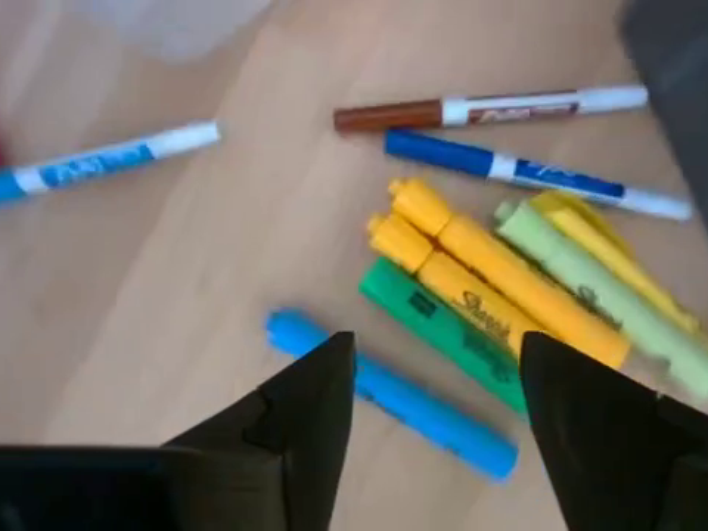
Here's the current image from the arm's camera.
Query: At what distance from the camera does the spot at pixel column 198, row 400 appear? (in mm) Just the number.
Result: 220
Query: Please report the distance between the lens and the spot at pixel column 370, row 362. (in mm) Just the number.
Result: 212
Query: camera to the spot at pixel column 484, row 34 distance pls
(in mm) Just the number.
Result: 211
Query: Tell me the distance from the camera to the spot at pixel column 505, row 416. (in mm) Just the number.
Result: 213
